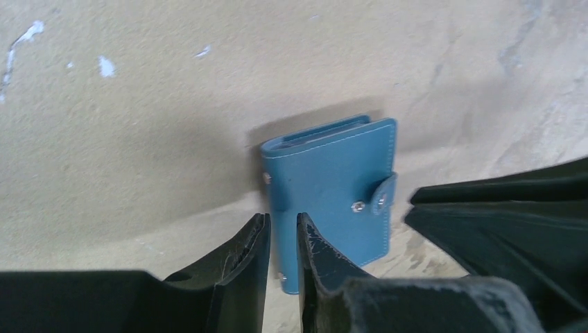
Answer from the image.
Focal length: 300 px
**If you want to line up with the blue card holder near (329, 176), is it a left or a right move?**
Right

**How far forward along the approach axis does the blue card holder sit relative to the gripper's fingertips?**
Roughly 0.9 in

